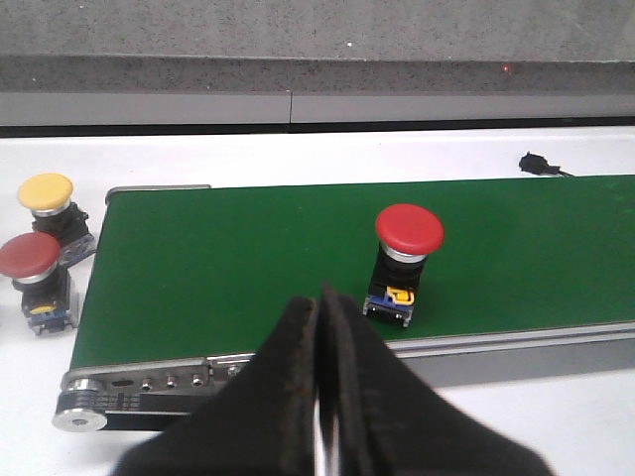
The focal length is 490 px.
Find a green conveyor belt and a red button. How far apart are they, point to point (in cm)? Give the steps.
Green conveyor belt: at (199, 268), depth ~ 33.4 cm
Red button: at (409, 228), depth ~ 28.2 cm
Gap in the image plane ~ 13.7 cm
Depth gap = 33.4 - 28.2 = 5.2 cm
Straight-line distance = sqrt(gap in the image plane**2 + depth gap**2) = sqrt(13.7**2 + 5.2**2) = 14.7 cm
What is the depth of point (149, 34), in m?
0.504
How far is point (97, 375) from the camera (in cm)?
27.4
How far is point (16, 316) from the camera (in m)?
0.373
